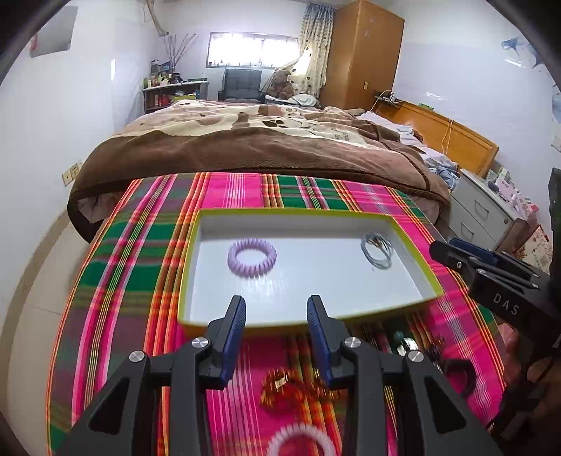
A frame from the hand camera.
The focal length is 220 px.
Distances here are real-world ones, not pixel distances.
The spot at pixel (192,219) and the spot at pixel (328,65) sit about 287.7 cm from each other.
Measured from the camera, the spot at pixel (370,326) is 19.9 cm away.
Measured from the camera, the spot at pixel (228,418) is 12.2 cm away.
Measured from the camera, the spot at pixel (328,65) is 194.6 cm away.
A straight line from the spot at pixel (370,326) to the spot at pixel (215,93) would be 298.4 cm long.
